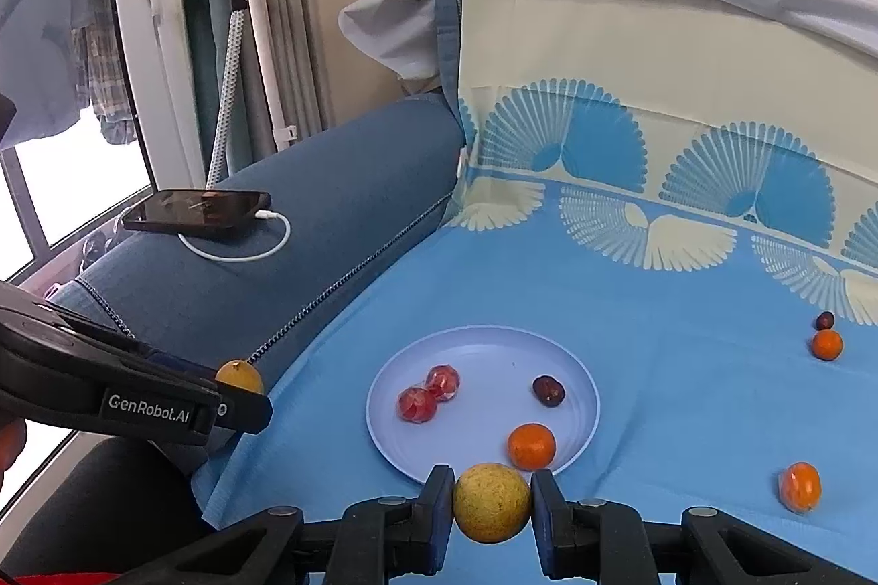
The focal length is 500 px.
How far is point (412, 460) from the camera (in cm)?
39.4
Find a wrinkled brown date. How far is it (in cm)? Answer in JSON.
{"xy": [548, 389], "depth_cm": 43.2}
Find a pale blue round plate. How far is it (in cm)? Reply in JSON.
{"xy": [499, 362], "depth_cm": 48.0}
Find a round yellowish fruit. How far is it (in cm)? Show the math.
Location: (491, 494)
Endpoints: (491, 463), (491, 543)
Size in pixels = 543 - 463 = 80 px
Physical size ~ 2.1 cm
Distance from the camera = focal length * physical size / size in pixels = 500 * 2.1 / 80 = 13.1 cm
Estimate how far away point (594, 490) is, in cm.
36.8
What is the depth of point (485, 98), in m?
0.705
